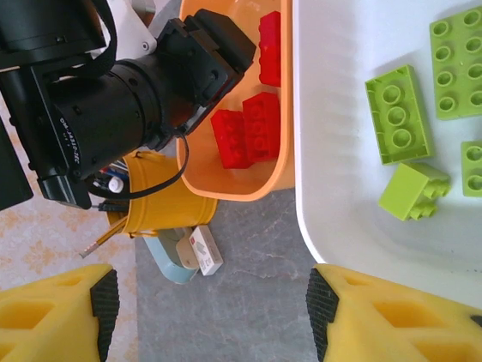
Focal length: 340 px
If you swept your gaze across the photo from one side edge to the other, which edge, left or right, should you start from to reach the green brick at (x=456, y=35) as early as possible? right
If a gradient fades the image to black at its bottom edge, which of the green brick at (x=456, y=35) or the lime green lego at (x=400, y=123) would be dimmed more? the lime green lego
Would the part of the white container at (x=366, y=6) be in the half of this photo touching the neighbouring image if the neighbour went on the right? yes
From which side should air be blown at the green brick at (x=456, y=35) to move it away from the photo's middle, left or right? left
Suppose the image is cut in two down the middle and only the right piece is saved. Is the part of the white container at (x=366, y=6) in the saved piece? yes
